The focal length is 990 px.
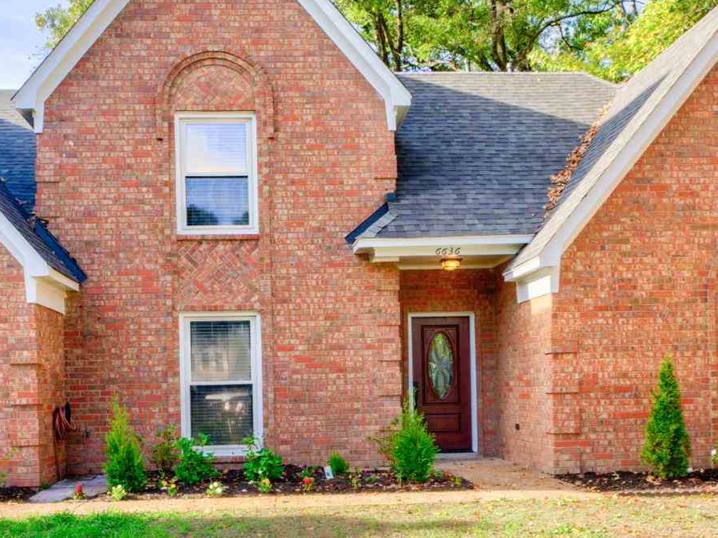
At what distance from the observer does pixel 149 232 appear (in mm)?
13704

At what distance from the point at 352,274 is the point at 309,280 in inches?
24.1

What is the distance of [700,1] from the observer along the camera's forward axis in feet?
72.8

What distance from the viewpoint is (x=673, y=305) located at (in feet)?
42.9

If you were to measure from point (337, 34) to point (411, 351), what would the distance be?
4.94m

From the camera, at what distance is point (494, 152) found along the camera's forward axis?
1550 cm

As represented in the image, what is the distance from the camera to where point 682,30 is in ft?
72.1

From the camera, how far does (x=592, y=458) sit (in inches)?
508

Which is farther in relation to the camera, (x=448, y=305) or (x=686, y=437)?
(x=448, y=305)

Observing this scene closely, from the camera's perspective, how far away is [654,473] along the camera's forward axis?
41.5 feet

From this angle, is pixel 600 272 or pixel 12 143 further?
pixel 12 143

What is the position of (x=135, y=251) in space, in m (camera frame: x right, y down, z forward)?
(-3.12, -0.25, 13.67)

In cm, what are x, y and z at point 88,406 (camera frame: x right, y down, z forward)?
(-374, 188, 1362)

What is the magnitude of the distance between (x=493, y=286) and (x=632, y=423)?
3242mm

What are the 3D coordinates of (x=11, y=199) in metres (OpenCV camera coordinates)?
(-4.97, -0.99, 13.83)

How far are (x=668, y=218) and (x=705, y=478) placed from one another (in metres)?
3.21

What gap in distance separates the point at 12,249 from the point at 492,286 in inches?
282

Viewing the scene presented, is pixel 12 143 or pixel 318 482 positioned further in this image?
pixel 12 143

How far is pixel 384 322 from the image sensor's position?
14062mm

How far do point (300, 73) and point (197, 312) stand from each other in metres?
3.67

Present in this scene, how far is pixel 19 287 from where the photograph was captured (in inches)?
476
